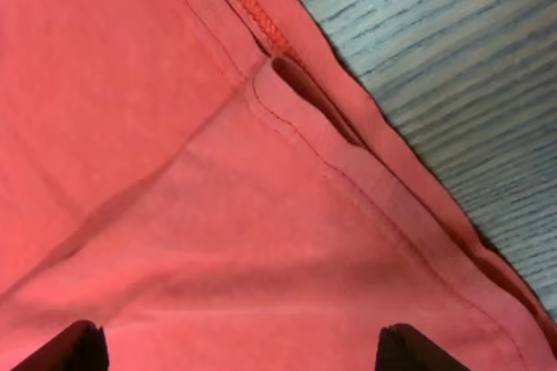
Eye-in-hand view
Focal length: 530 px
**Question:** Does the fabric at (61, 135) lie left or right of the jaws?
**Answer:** The answer is left.

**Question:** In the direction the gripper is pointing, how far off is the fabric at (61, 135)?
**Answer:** 16 cm ahead.

